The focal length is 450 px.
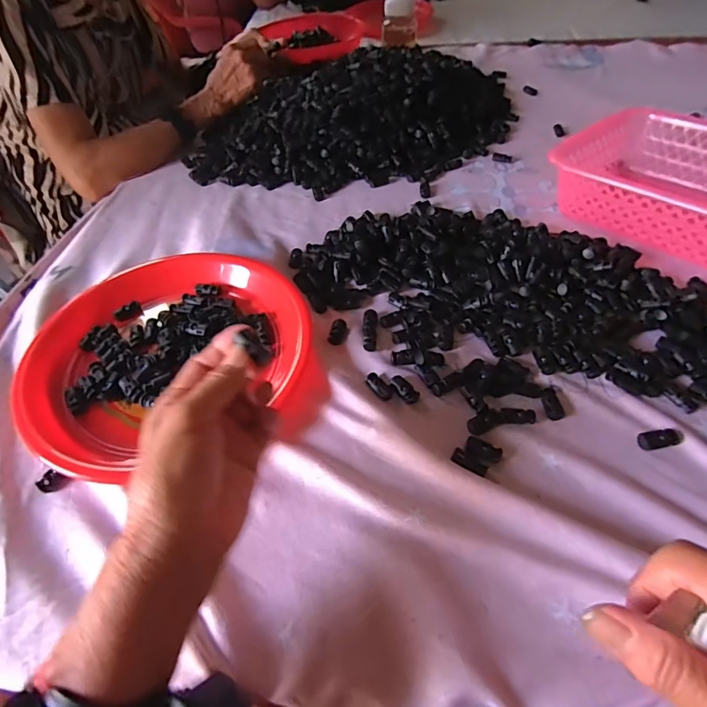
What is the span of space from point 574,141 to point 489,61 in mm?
470

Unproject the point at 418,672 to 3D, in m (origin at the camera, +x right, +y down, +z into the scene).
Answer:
(0.037, 0.184, 0.269)

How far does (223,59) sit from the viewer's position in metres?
0.66

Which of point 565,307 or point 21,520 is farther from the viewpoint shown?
point 565,307

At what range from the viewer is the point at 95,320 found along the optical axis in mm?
443

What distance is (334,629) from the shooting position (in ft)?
0.94

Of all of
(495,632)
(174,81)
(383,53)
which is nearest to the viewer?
(495,632)

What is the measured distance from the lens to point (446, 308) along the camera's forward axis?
450 mm

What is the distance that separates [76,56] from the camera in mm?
649

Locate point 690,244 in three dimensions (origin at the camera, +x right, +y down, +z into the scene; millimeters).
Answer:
(342, -111, 462)

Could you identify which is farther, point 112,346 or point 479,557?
point 112,346

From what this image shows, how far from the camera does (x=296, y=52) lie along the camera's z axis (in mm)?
822

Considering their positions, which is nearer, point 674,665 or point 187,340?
point 674,665

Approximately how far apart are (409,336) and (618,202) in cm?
28.4

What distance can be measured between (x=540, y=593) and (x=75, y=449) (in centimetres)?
35.4

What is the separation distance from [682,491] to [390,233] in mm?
345

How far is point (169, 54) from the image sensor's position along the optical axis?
0.86 meters

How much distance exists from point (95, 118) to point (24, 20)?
15.5 centimetres

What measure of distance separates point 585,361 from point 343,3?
4.417 feet

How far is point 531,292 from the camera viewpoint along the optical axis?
18.03 inches

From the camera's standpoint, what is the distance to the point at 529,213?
22.16 inches

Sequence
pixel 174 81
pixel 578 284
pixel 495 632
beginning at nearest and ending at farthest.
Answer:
pixel 495 632 → pixel 578 284 → pixel 174 81

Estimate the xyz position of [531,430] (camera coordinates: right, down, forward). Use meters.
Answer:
(0.143, 0.061, 0.369)
